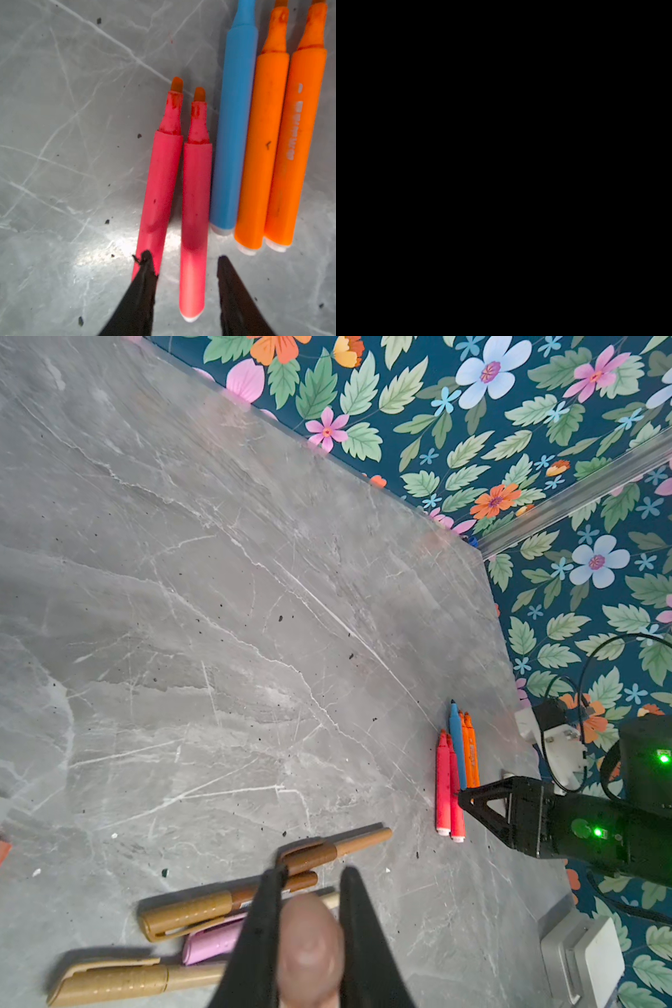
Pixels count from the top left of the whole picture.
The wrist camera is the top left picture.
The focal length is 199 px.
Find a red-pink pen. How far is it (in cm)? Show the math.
Location: (195, 197)
Edges: (182, 204), (209, 205)
Size in the image = √((209 − 182)² + (205 − 204)²) = 27 px
Physical size ≈ 1.4 cm
Distance from the camera = focal length × physical size ÷ size in the image = 199 × 1.4 ÷ 27 = 10.3 cm
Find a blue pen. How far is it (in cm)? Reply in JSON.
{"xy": [235, 136], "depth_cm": 9.9}
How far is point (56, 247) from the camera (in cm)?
12.1
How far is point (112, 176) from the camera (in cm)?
11.4
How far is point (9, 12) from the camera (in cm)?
10.0
